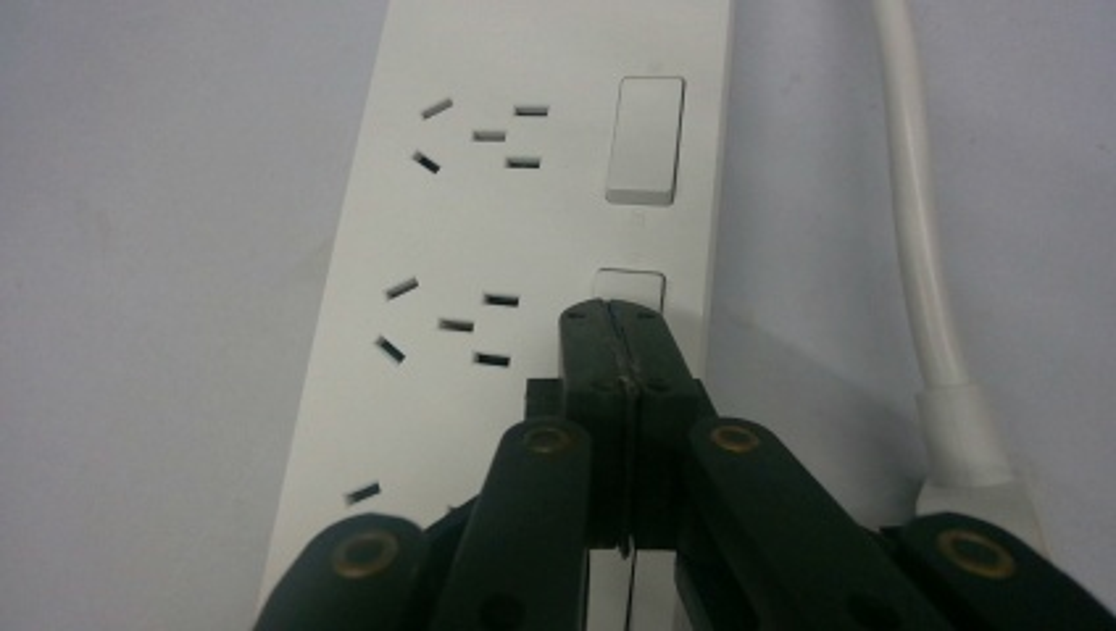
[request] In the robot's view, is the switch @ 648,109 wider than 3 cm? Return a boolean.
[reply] False
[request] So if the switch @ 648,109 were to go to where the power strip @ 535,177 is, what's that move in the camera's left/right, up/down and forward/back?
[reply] Left 2.4 cm; down 1.4 cm; forward 0.3 cm
